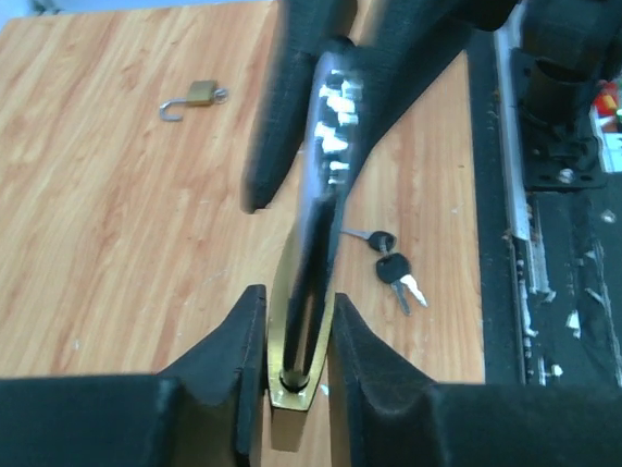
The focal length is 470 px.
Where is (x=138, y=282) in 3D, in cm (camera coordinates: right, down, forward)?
(-16.5, 4.7, 44.7)

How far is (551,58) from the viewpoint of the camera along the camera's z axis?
39.2 cm

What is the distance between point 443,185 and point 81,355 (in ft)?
1.22

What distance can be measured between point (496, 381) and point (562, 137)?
0.818 feet

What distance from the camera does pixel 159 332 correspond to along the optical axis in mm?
415

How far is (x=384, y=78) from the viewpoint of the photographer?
3.21 inches

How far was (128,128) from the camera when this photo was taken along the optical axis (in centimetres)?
56.9

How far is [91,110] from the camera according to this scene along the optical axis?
599 millimetres

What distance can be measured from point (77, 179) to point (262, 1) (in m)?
0.36

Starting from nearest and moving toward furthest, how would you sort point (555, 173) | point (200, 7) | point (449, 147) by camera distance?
point (555, 173) < point (449, 147) < point (200, 7)

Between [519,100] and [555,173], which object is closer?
[555,173]

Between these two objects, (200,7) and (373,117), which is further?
(200,7)

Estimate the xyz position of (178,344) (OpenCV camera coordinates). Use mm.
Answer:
(-115, 97, 406)

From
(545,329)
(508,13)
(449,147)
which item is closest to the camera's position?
(508,13)

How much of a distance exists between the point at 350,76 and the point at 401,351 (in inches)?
13.12

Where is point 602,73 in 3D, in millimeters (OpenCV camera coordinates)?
(242, -132, 389)

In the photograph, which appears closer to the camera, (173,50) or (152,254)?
(152,254)

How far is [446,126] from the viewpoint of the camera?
1.633 ft

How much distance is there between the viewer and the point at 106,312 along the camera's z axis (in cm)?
43.4

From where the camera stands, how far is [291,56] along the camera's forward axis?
7.9 cm

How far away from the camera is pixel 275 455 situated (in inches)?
3.19

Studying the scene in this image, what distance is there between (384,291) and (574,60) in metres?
0.24

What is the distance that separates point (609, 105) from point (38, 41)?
2.531ft
